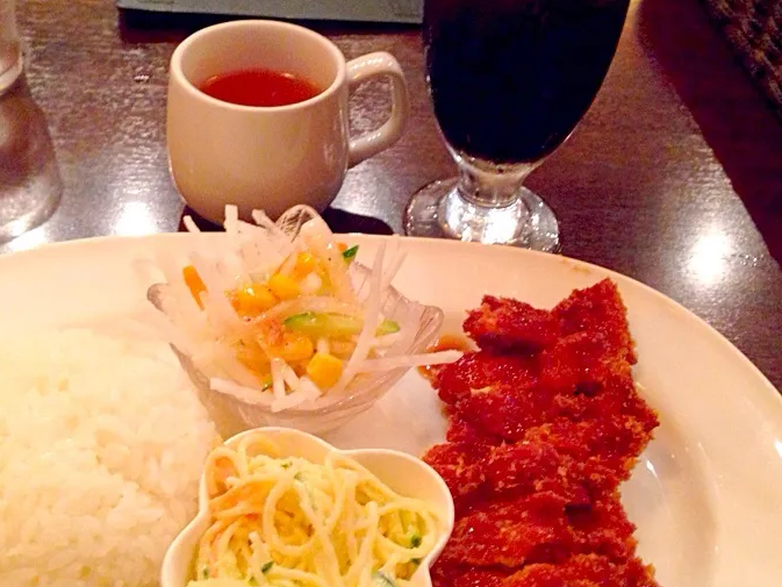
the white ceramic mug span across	9.8 centimetres.
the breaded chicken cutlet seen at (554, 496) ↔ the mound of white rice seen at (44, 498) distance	16.7 centimetres.
